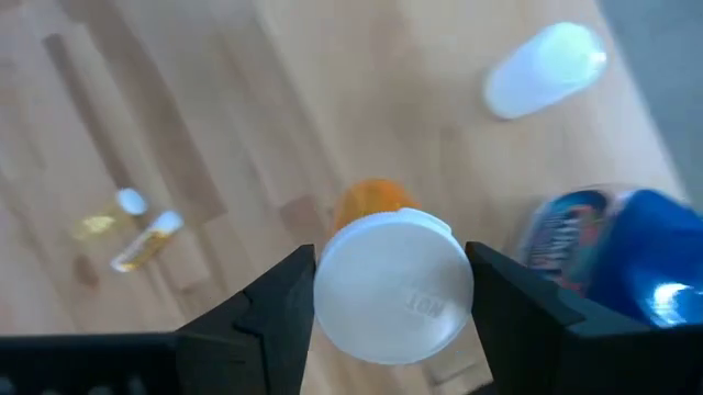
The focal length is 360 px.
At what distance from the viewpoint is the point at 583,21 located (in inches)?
8.80

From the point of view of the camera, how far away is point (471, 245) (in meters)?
0.103

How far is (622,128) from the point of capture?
0.226m

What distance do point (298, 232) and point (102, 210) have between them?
19.2cm

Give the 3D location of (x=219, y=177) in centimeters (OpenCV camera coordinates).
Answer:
(-13.9, -2.0, 35.3)

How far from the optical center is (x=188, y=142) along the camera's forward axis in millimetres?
350

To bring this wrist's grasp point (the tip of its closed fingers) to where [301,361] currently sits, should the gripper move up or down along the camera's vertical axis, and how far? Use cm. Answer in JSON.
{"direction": "down", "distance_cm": 2.3}

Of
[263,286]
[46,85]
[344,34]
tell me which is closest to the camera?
[263,286]

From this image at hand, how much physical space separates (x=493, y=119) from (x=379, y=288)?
0.544ft

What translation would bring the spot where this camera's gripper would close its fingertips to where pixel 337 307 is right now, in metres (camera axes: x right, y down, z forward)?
(-0.016, 0.011, -0.013)

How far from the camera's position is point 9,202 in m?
0.338

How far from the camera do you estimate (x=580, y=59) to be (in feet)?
0.522

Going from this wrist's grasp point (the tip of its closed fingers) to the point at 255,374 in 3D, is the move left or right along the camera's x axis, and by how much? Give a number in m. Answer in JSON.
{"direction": "left", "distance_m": 0.028}

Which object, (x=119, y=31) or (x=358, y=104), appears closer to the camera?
(x=358, y=104)

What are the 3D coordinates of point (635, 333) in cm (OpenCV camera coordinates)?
(3.8, 1.9, 4.8)

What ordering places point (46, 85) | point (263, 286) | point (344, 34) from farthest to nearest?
point (46, 85) > point (344, 34) > point (263, 286)

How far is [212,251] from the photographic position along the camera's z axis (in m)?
0.354

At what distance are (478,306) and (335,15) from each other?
0.618ft

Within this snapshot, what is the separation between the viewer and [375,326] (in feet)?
0.320

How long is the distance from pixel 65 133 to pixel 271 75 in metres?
0.207

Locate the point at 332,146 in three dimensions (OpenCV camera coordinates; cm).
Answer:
(-1.6, -3.1, 21.3)

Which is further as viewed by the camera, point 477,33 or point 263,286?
point 477,33

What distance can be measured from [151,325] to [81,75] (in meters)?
0.254

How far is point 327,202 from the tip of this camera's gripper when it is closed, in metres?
0.256

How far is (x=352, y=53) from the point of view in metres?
0.214

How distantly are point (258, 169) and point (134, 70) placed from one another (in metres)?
0.154

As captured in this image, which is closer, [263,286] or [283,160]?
[263,286]
